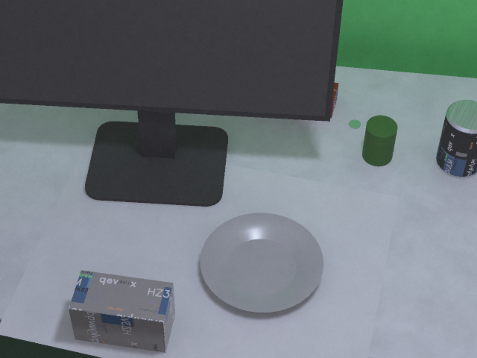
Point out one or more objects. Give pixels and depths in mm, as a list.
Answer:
- monitor (169, 78): 1504 mm
- cylinder (379, 140): 1612 mm

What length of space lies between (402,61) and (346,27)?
5.06 inches

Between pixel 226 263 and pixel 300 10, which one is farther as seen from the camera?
pixel 226 263

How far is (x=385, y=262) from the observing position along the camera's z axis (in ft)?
5.016

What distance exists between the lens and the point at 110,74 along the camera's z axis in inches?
59.28

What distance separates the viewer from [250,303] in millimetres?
1463

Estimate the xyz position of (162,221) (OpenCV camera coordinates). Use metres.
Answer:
(-0.118, 0.067, 1.578)

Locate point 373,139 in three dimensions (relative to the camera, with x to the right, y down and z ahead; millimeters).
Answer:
(216, -62, 1616)

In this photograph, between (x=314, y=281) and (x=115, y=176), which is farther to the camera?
(x=115, y=176)

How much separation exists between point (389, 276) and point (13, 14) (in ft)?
2.188

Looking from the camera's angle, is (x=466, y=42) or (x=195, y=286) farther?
(x=466, y=42)

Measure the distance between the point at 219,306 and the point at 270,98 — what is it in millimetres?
318

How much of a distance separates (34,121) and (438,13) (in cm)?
72.9

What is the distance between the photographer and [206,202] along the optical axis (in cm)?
159.1

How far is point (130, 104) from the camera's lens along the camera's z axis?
1551mm

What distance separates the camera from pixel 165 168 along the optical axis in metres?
1.638

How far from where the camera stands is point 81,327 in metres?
1.408

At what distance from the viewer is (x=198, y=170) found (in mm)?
1635
